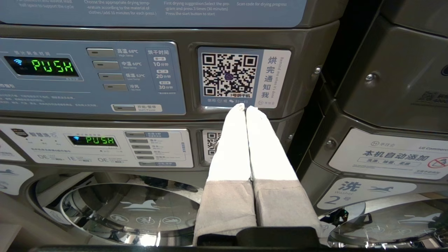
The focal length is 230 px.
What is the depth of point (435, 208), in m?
0.55
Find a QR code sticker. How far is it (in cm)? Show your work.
Position in the image: (229, 69)
Endpoints: (202, 74), (256, 76)
Span in the image = √((256 − 202)² + (76 − 74)²) = 54 px
Physical span ≈ 6.1 cm
Depth = focal length × physical span / span in the image = 230 × 6.1 / 54 = 26.0 cm
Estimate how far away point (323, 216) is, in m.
0.58
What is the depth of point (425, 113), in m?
0.29
